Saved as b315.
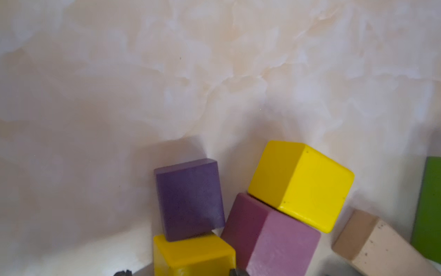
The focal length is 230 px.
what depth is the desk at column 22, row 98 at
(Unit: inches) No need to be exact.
4 inches
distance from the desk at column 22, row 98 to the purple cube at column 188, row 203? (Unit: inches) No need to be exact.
3 inches
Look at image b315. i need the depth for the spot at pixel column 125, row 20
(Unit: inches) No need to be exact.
4 inches
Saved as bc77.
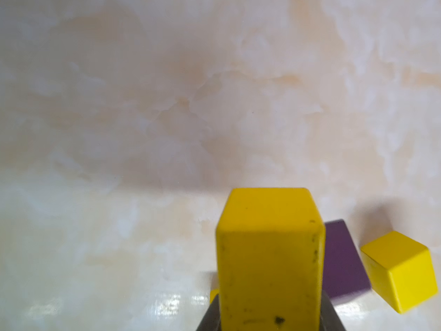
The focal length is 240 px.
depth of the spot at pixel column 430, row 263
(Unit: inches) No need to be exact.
5 inches
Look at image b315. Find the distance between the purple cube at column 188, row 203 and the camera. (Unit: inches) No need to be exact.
4 inches
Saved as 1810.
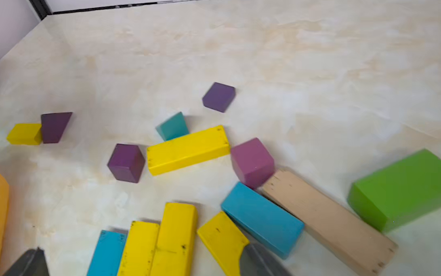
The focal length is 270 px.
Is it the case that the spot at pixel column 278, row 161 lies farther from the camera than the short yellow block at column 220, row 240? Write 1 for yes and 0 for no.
1
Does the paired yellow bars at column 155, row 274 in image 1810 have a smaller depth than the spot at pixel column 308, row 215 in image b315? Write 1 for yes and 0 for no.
0
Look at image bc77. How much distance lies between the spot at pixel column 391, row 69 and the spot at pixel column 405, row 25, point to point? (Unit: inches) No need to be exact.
1 inch
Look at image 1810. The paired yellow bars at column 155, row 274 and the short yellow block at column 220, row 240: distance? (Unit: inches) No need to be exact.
2 inches
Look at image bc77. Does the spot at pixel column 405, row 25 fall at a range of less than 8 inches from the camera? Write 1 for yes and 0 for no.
1
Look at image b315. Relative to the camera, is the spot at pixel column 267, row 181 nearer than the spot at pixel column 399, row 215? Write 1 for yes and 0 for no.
1
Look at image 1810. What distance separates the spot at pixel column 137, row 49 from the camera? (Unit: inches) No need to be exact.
18 inches
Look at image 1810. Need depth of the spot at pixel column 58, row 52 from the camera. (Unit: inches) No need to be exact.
20 inches
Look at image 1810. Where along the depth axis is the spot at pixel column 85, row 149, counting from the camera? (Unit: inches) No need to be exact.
13 inches
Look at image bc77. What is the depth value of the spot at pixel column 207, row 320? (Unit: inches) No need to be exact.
3 inches
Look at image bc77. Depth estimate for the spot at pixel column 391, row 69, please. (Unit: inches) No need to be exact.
5 inches
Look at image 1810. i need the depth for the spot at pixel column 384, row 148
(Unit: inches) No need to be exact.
12 inches
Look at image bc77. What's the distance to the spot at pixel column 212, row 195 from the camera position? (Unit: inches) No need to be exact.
6 inches
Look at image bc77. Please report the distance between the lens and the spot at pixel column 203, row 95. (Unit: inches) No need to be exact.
5 inches
